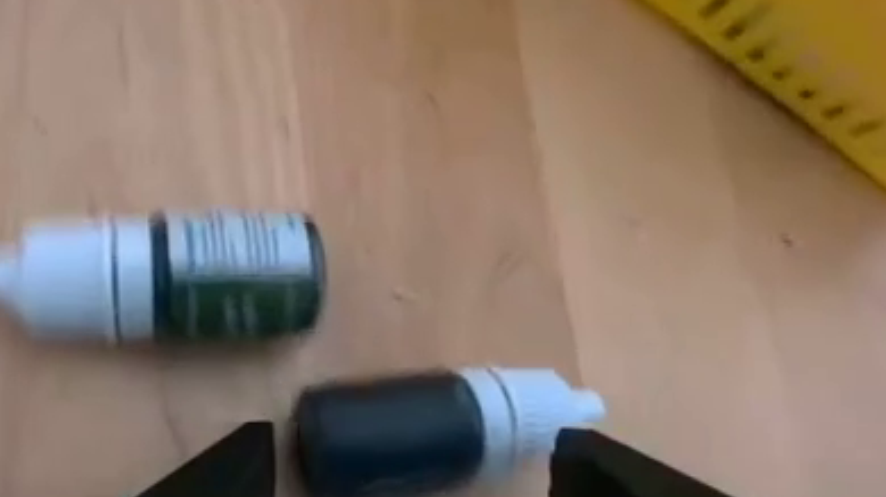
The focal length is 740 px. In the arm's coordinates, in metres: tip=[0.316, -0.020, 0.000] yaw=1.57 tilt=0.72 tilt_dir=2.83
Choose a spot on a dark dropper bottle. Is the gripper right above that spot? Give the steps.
Dark dropper bottle: at (439, 434)
Spot straight below the gripper: (410, 450)
Error right in the image ≈ 0.000 m
Error up in the image ≈ 0.000 m
Image right, in the arm's axes = (cos(yaw), sin(yaw)) = (cos(1.57), sin(1.57)) = (0.001, 1.000)
Image up, in the arm's axes = (-sin(yaw), cos(yaw)) = (-1.000, 0.001)
Move = error right * image right + error up * image up = 0.000 * (0.001, 1.000) + 0.000 * (-1.000, 0.001) = (0.000, 0.000) m
New position = tip + move = (0.316, -0.020) + (0.000, 0.000) = (0.316, -0.020) m
Distance to move = sqrt(0.000^2 + 0.000^2) = 0.000 m
Lined up (within 0.02 m)? 0.000 < 0.02, so yes
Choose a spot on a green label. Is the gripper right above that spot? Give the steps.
Green label: at (241, 309)
Spot straight below the gripper: (410, 450)
Error right in the image ≈ -0.027 m
Error up in the image ≈ 0.015 m
Image right, in the arm's axes = (cos(yaw), sin(yaw)) = (cos(1.57), sin(1.57)) = (0.001, 1.000)
Image up, in the arm's axes = (-sin(yaw), cos(yaw)) = (-1.000, 0.001)
Move = error right * image right + error up * image up = -0.027 * (0.001, 1.000) + 0.015 * (-1.000, 0.001) = (-0.015, -0.027) m
New position = tip + move = (0.316, -0.020) + (-0.015, -0.027) = (0.301, -0.047) m
Distance to move = sqrt((-0.015)^2 + (-0.027)^2) = 0.031 m
Lined up (within 0.02 m)? 0.031 >= 0.02, so no
